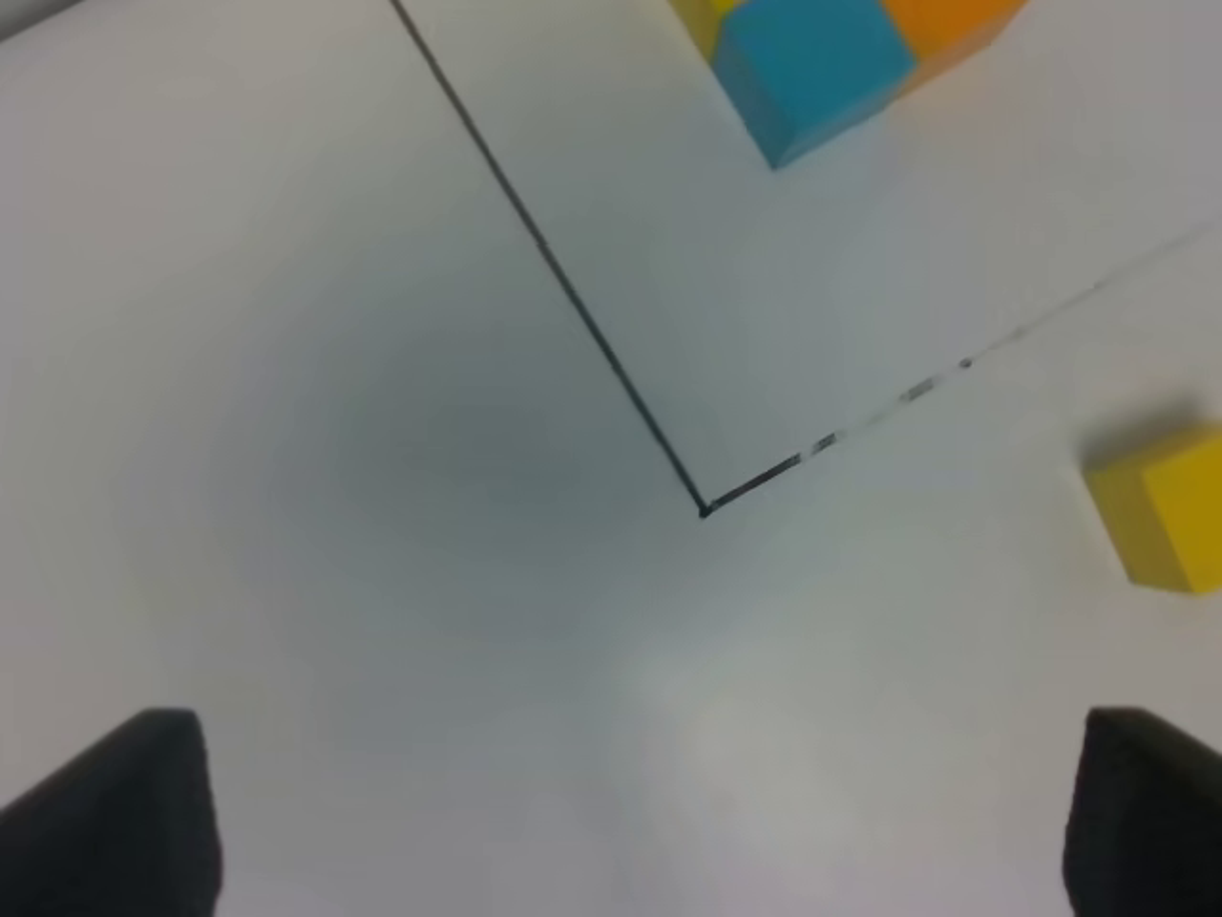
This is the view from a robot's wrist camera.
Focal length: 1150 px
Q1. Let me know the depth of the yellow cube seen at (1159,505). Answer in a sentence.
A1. That's 33.7cm.

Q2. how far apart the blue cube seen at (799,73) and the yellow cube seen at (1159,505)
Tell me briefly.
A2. ~16.2cm

